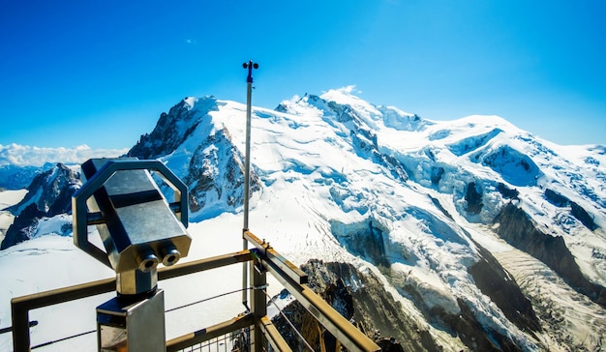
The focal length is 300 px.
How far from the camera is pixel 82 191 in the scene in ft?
4.64

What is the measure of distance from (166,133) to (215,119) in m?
19.8

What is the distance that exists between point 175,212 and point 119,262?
1.99 ft

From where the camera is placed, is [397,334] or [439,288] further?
[439,288]

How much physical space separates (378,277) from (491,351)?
24.7 meters

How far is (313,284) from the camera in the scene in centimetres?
3253

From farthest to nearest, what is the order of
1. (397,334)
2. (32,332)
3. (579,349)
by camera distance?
(579,349)
(397,334)
(32,332)

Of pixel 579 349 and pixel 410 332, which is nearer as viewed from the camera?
pixel 410 332

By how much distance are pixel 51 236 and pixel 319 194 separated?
37941mm

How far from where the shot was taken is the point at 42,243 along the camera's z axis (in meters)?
27.1

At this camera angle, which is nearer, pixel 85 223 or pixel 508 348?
pixel 85 223

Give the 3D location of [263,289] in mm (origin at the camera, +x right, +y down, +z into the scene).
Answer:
(-403, 1169, 3096)

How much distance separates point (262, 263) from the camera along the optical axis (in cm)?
286

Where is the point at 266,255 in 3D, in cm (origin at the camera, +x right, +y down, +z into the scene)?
(-34, 74, 281)

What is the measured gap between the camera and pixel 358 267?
47.5 metres

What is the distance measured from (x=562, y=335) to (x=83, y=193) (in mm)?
106220

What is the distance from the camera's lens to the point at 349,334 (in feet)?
5.16

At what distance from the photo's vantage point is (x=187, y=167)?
5181 centimetres

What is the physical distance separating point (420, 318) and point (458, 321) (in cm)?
828

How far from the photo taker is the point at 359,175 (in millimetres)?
70000

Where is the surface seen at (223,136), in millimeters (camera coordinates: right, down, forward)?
(-14722, -7227, 55531)

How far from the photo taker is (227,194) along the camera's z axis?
46812 millimetres

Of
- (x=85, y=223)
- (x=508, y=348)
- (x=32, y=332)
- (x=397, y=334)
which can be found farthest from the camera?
(x=508, y=348)
